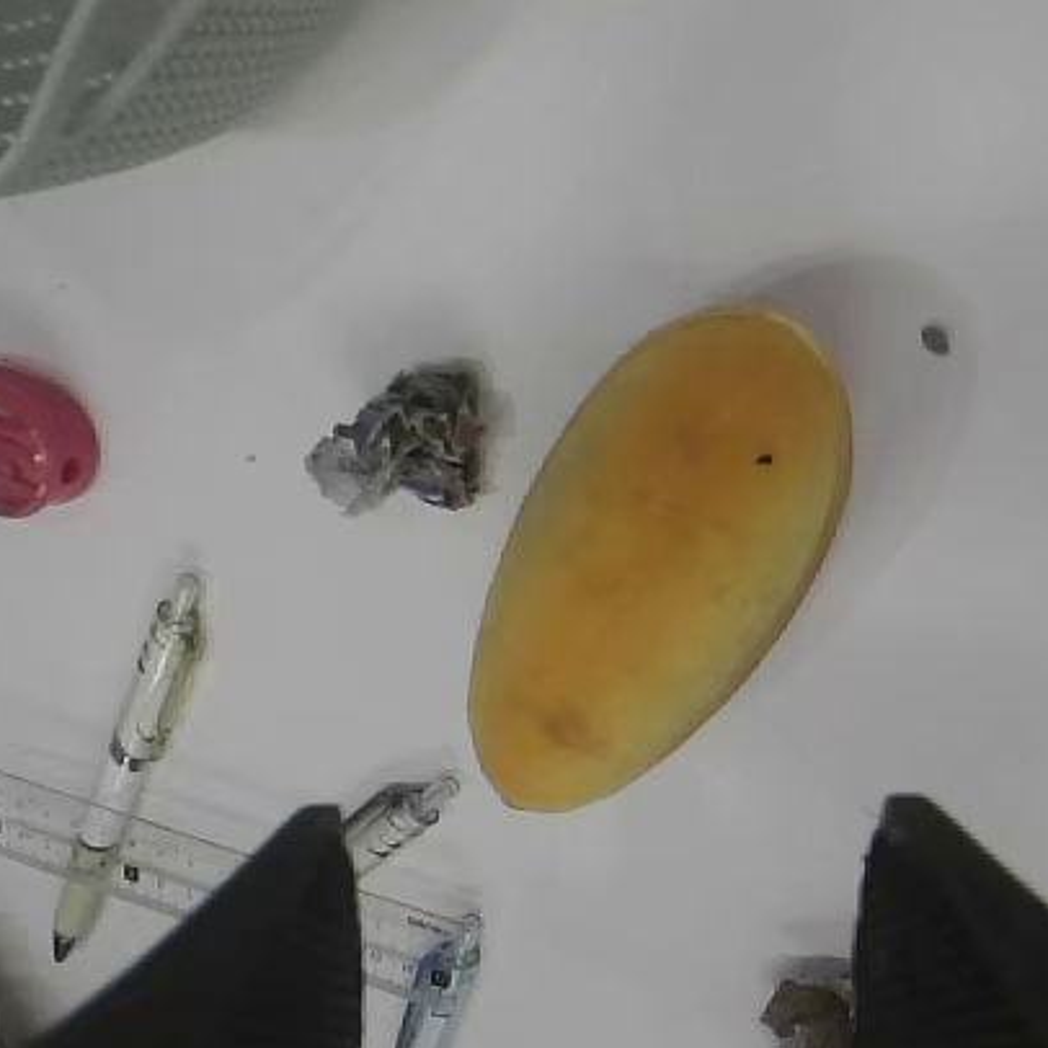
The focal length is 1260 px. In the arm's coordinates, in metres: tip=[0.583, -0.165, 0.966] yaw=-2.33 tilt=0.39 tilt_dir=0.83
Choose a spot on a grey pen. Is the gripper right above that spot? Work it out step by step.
Grey pen: at (442, 982)
Going straight down, the gripper lands at: (858, 435)
Offset right in the picture ~ -0.102 m
Offset up in the picture ~ -0.176 m
Picture right, in the arm's axes = (cos(yaw), sin(yaw)) = (cos(-2.33), sin(-2.33)) = (-0.688, -0.725)
Picture up, in the arm's axes = (-sin(yaw), cos(yaw)) = (0.725, -0.688)
Move = offset right * picture right + offset up * picture up = -0.102 * (-0.688, -0.725) + (-0.176) * (0.725, -0.688) = (-0.057, 0.195) m
Target = tip + move = (0.583, -0.165) + (-0.057, 0.195) = (0.526, 0.030) m
Distance to move = sqrt((-0.057)**2 + 0.195**2) = 0.203 m
Lined up (within 0.02 m)? 0.203 >= 0.02, so no
